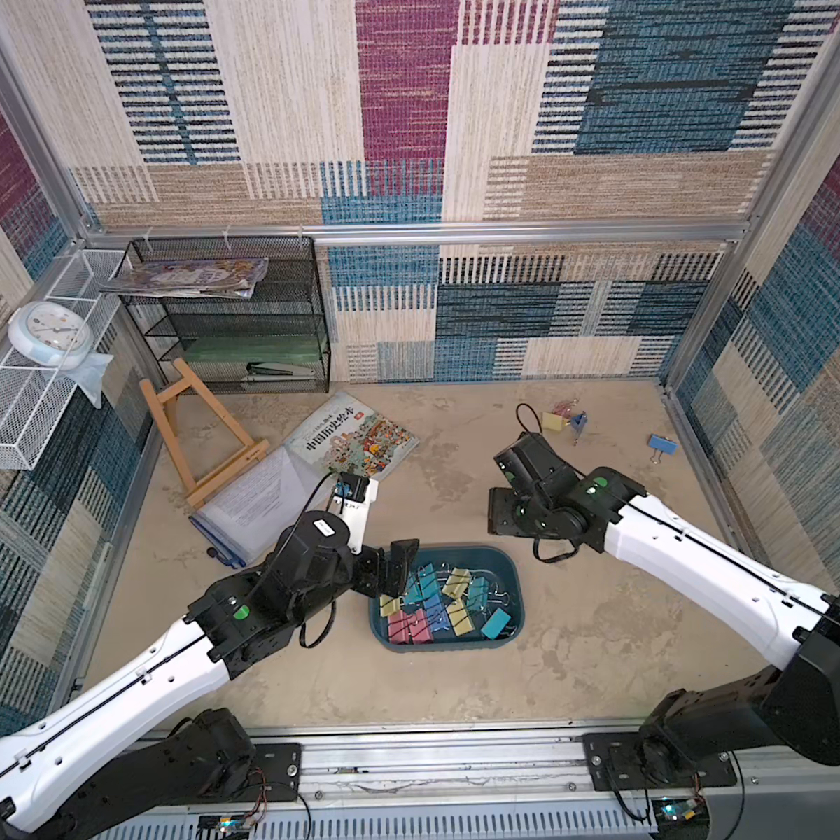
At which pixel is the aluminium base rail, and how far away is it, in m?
(460, 780), 0.740 m
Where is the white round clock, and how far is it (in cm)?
(64, 337), 77.2 cm
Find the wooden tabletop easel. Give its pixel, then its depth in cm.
(195, 495), 99.3 cm
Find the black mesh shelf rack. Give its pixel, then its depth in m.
(271, 339), 1.105 m
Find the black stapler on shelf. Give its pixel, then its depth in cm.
(255, 368), 112.4 cm
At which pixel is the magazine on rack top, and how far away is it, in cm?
(235, 278), 88.4 cm
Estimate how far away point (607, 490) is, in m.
0.56
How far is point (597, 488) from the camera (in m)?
0.57
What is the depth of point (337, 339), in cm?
116.4
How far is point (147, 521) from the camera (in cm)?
101.4
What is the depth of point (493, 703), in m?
0.81
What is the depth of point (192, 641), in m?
0.47
